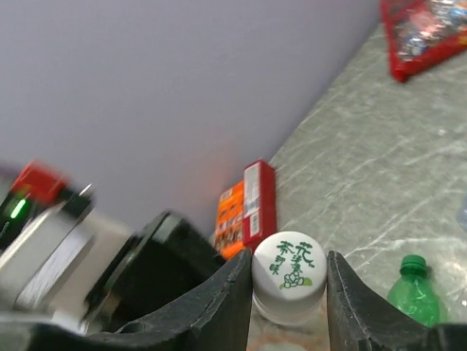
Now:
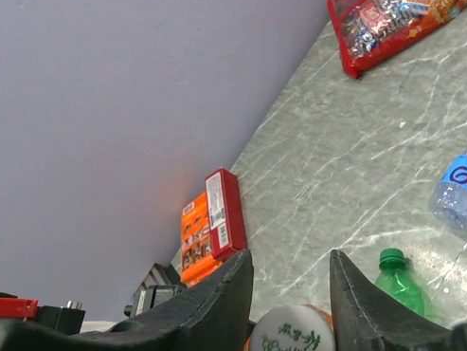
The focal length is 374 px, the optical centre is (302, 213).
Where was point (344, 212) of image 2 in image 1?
[373, 214]
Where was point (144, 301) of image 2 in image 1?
moved
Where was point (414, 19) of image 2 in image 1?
[466, 26]
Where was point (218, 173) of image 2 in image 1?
[256, 164]
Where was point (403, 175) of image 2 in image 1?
[435, 184]
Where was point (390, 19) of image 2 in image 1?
[441, 24]
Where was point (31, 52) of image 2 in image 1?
[99, 38]
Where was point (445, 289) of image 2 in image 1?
[464, 302]
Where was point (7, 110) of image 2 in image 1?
[73, 89]
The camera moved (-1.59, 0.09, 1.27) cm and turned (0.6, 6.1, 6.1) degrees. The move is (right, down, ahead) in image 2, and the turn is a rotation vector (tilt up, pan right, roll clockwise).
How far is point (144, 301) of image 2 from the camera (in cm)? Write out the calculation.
In image 1: it moved, so can't triangulate
Depth by eye ≈ 19.8 cm
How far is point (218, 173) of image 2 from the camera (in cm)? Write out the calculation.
In image 1: (256, 164)
Lens distortion: small
Without the rotation = (256, 164) rotated by (-0.6, -6.1, -6.1) degrees = (210, 174)
Disparity in x = 210 − 218 = -8 px, too small to triangulate
Depth by eye ≈ 72.5 cm
